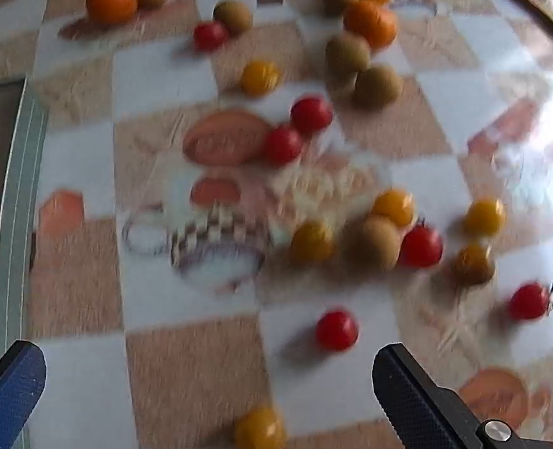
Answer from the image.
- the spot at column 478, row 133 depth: 259 mm
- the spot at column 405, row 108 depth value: 264 mm
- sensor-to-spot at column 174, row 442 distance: 182 mm
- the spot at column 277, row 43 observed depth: 282 mm
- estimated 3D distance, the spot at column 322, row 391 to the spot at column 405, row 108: 194 mm
